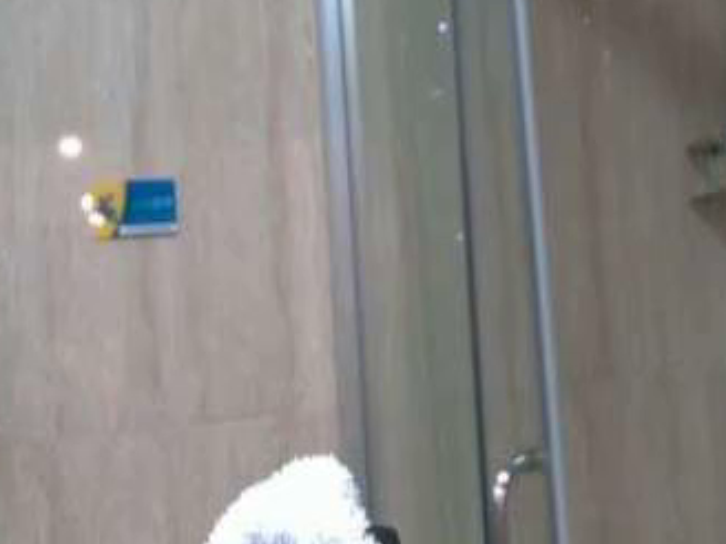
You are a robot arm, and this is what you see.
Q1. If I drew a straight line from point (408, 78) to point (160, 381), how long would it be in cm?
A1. 52.0 centimetres.

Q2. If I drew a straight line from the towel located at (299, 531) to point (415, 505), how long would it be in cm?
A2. 93.7 centimetres.

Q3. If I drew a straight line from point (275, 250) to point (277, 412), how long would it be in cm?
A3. 18.1 centimetres.

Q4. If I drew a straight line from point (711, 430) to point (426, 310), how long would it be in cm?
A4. 55.5 centimetres.

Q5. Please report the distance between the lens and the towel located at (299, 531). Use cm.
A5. 18.0 centimetres.

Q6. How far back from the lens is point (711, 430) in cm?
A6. 130.1 centimetres.

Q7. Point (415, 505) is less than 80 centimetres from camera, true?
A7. No.

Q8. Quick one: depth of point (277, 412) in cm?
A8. 105.8 centimetres.

